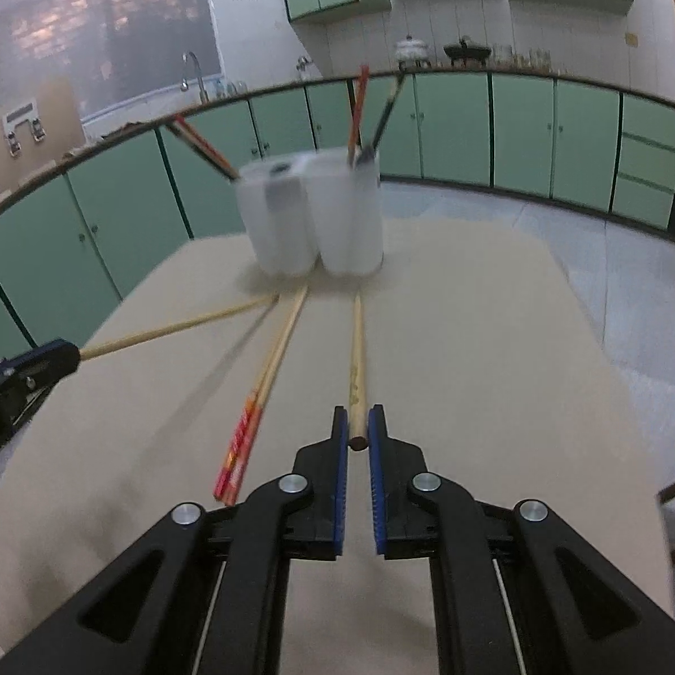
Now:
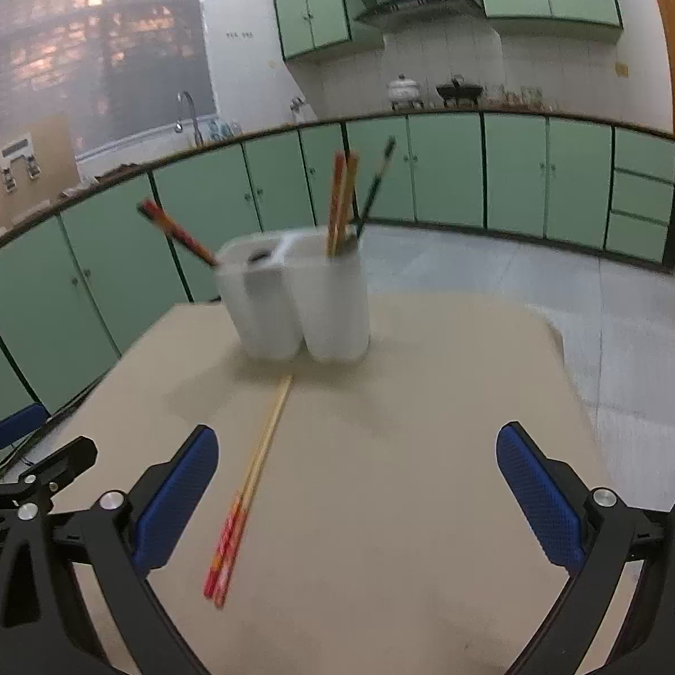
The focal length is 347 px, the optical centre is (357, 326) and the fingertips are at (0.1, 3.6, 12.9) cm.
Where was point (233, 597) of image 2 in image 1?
[245, 494]
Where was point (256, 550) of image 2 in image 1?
[267, 450]
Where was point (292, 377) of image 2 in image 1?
[307, 288]
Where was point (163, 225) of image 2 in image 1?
[190, 138]
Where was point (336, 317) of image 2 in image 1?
[353, 227]
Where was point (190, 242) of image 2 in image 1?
[213, 154]
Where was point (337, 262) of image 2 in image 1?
[356, 171]
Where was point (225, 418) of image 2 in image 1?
[239, 326]
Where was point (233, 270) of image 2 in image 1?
[253, 182]
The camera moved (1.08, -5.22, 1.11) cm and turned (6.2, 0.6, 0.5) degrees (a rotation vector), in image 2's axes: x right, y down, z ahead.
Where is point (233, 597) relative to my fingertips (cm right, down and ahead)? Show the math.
Same point in image 1: (245, 494)
Lens distortion: too large to triangulate
Depth by eye: about 16.6 cm
Right of the camera: about -8.2 cm
Down from the camera: about 18.0 cm
Offset = (right, down, depth) - fingertips = (-8.2, 18.0, 16.6) - (0.1, 3.6, 12.9) = (-8.3, 14.4, 3.7) cm
Would the fingertips close on that exact spot? no
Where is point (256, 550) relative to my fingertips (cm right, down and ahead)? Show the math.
Same point in image 1: (267, 450)
Lens distortion: too large to triangulate
Depth by eye: about 19.8 cm
Right of the camera: about -7.1 cm
Down from the camera: about 15.7 cm
Offset = (right, down, depth) - fingertips = (-7.1, 15.7, 19.8) - (0.1, 3.6, 12.9) = (-7.2, 12.1, 6.9) cm
Would the fingertips close on that exact spot? no
